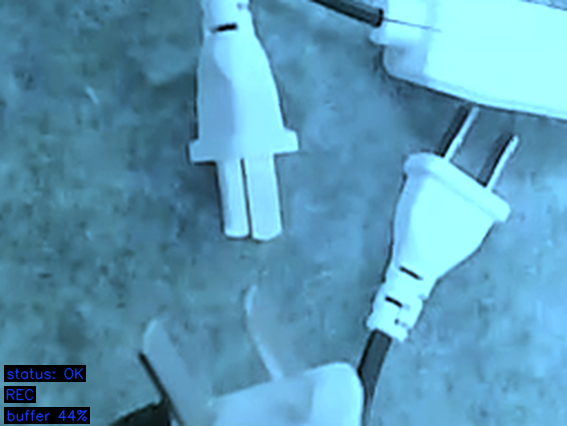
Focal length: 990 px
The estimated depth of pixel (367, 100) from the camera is 202 millimeters.
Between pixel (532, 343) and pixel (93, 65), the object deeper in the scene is pixel (532, 343).
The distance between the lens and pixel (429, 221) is 201 millimeters.
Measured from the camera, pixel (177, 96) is 185 millimeters away.
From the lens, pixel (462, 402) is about 219 millimeters away.
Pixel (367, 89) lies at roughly 202 millimeters from the camera.
